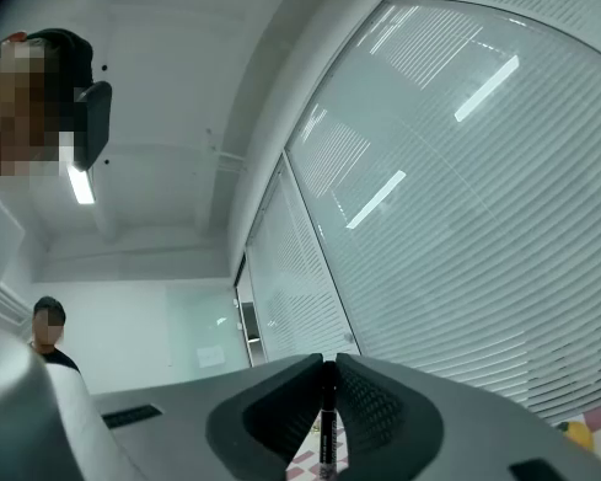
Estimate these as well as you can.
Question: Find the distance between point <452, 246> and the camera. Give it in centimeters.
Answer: Approximately 34.9 centimeters.

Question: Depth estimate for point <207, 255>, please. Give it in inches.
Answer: It's about 99.5 inches away.

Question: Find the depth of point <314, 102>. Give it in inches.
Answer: I'd say 38.3 inches.

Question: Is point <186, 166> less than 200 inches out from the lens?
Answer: Yep.

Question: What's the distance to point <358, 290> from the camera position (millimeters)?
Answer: Maybe 601 millimeters.

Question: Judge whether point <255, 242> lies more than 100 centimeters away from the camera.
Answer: Yep.

